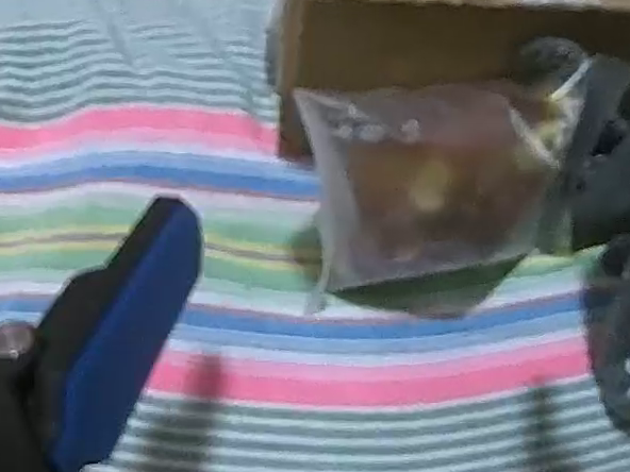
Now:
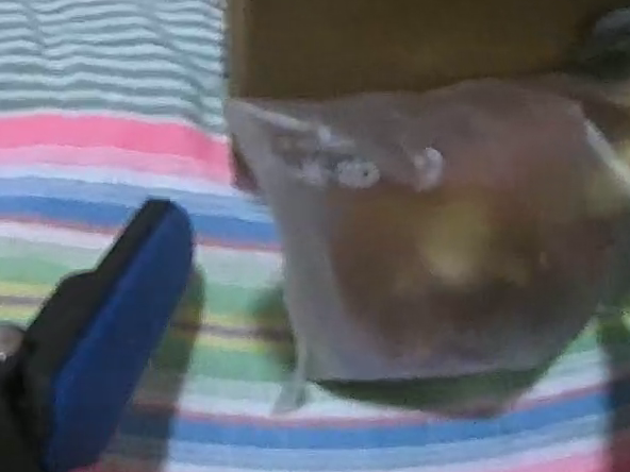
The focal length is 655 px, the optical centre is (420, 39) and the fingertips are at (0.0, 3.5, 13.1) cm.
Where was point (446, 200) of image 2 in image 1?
[425, 157]
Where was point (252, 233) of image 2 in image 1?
[292, 188]
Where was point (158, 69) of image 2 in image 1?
[219, 75]
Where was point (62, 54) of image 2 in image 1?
[145, 63]
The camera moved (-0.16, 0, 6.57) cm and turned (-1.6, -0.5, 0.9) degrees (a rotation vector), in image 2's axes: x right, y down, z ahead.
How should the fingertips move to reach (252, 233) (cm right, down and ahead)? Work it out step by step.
Same point in image 1: (292, 188)
Lens distortion: large, but it has little effect on this depth
With the camera's turn undone = (292, 188) rotated by (1.6, 0.5, -0.9) degrees = (301, 171)
Disparity in y = 171 - 233 = -62 px
Pixels from centre = 171 - 39 = 132 px
Depth = (focal length * move down - pixels from centre * move ahead) / disparity = (655 * 0 - 132 * 6.57) / (-62) = (0 - 867.24) / (-62) = -867.24 / (-62) = 14.0 cm
Right of the camera ~ -3.8 cm
Down from the camera ~ 4.4 cm
From the fingertips = (right, down, depth) - fingertips = (-3.8, 4.4, 14.0) - (0.0, 3.5, 13.1) = (-3.8, 0.9, 0.9) cm
Between the fingers? maybe
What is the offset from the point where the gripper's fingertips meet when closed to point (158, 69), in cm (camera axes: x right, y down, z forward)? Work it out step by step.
Same point in image 1: (219, 75)
Lens distortion: too large to triangulate
Depth ~ 15.8 cm
Right of the camera ~ -6.7 cm
Down from the camera ~ 0.8 cm
From the fingertips = (right, down, depth) - fingertips = (-6.7, 0.8, 15.8) - (0.0, 3.5, 13.1) = (-6.7, -2.7, 2.7) cm
Between the fingers? no
